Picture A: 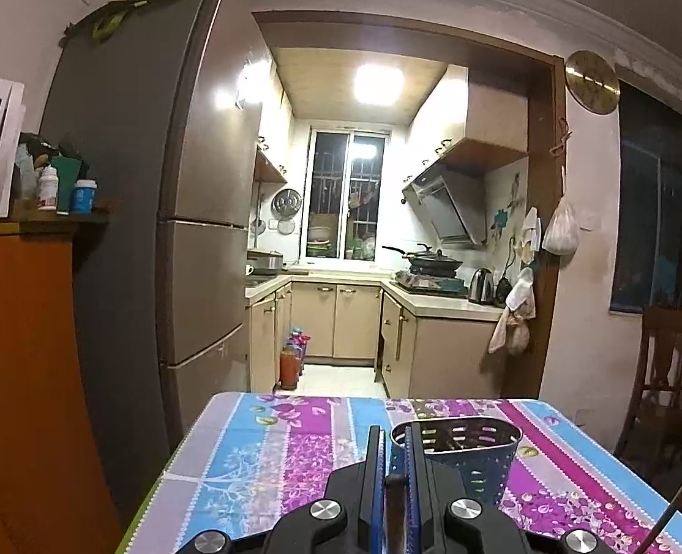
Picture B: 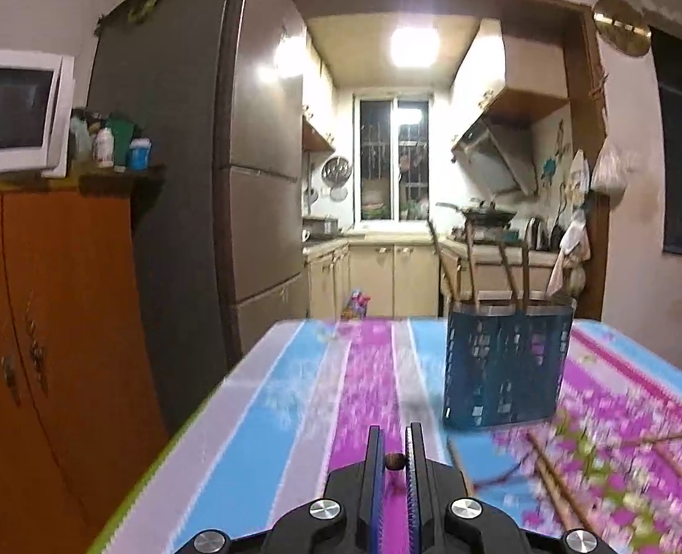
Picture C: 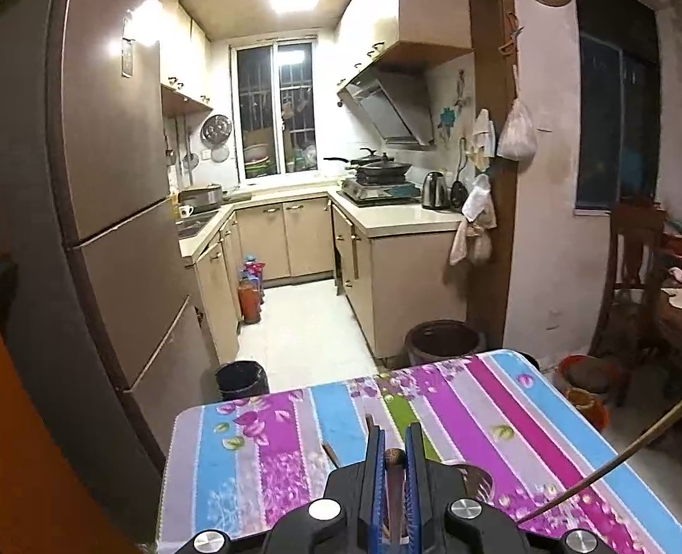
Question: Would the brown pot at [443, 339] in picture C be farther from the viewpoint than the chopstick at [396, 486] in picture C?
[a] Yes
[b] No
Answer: [a] Yes

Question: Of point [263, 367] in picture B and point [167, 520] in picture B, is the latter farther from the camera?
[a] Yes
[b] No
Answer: [b] No

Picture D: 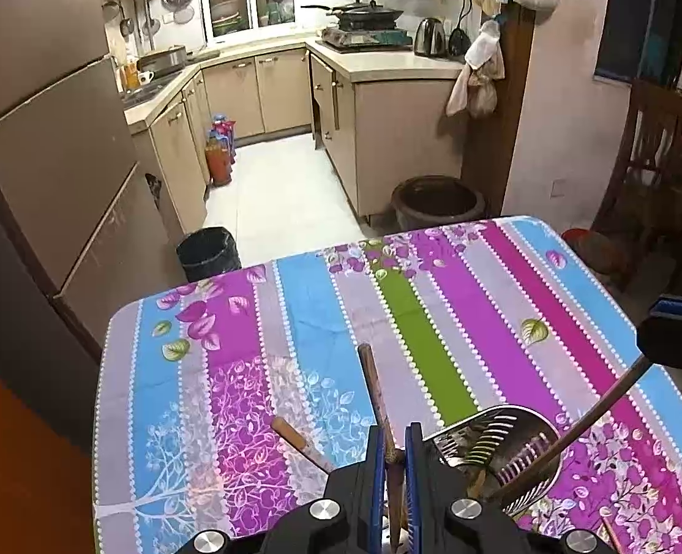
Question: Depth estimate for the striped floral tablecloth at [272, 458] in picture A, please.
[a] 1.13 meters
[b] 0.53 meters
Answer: [b] 0.53 meters

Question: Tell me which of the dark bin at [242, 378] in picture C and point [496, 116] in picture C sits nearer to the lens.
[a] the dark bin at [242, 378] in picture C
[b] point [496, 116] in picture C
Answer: [b] point [496, 116] in picture C

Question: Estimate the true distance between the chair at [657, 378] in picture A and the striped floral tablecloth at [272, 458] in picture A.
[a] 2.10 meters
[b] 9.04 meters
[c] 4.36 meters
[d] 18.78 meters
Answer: [a] 2.10 meters

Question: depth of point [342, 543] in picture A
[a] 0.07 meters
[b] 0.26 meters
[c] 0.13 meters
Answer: [a] 0.07 meters

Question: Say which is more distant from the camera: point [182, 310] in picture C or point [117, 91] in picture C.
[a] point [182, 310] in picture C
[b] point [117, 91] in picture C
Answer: [a] point [182, 310] in picture C

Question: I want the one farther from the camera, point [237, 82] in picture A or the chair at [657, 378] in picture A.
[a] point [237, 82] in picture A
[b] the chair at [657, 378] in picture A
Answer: [b] the chair at [657, 378] in picture A

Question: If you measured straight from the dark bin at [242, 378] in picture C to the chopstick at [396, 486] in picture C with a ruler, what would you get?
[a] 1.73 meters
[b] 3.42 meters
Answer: [a] 1.73 meters

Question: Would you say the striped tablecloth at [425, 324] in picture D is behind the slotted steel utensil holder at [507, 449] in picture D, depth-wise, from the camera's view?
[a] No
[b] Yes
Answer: [b] Yes

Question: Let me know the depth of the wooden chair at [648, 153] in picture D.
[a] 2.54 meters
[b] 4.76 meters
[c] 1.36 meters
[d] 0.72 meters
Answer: [c] 1.36 meters

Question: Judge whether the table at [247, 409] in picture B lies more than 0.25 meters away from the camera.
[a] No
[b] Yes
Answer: [b] Yes

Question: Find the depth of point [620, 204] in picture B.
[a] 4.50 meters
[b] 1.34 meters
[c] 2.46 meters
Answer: [b] 1.34 meters

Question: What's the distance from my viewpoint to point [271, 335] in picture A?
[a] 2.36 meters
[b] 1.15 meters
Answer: [a] 2.36 meters

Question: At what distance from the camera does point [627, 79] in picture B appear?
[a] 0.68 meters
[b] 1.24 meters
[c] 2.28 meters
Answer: [b] 1.24 meters

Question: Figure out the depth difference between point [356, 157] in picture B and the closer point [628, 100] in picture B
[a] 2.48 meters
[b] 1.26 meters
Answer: [a] 2.48 meters

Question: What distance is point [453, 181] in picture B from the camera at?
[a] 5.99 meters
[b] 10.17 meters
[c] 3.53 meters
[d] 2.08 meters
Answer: [c] 3.53 meters

